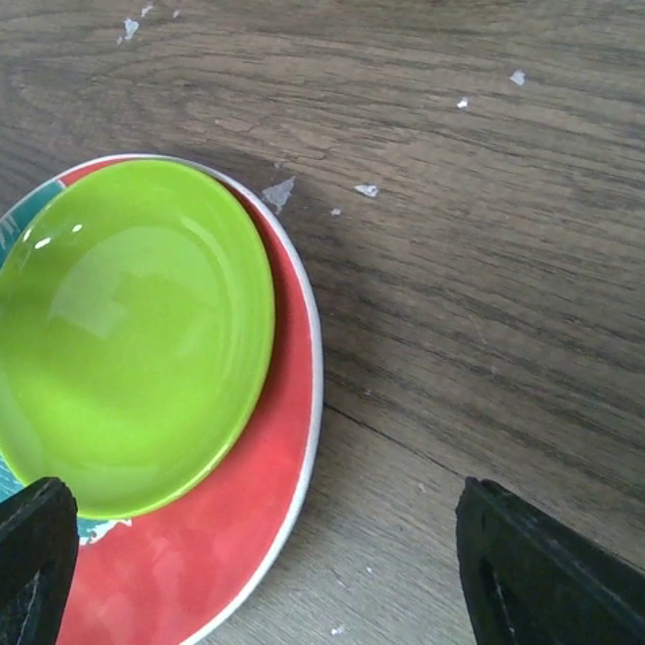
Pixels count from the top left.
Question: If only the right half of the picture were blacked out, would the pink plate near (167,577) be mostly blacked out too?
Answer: no

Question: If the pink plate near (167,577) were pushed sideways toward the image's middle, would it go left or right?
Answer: right

